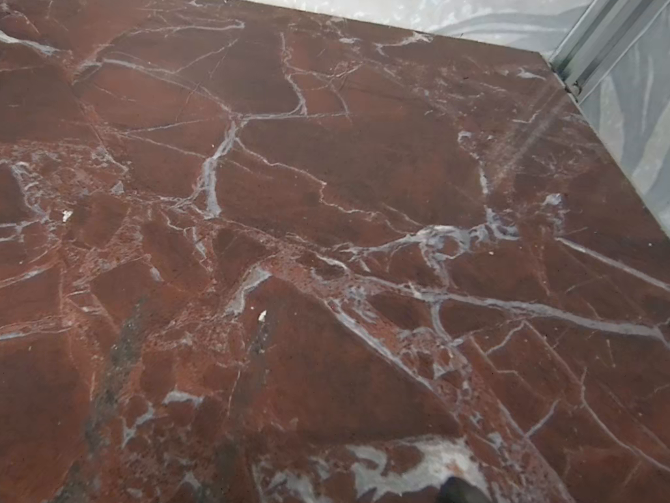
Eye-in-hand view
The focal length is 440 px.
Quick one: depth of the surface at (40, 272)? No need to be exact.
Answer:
0.16 m
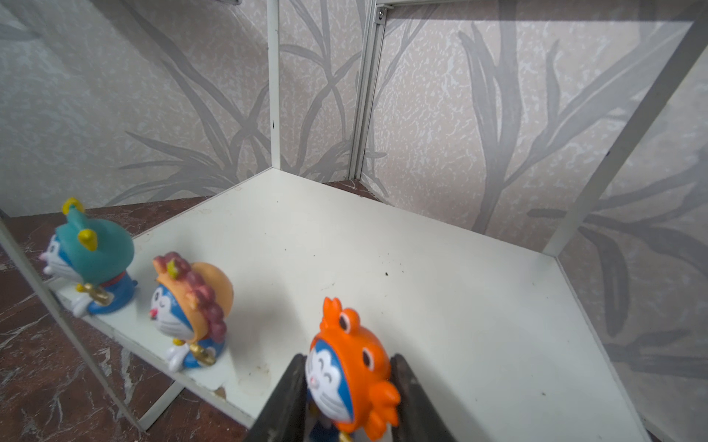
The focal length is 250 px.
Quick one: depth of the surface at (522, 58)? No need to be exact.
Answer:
0.36 m
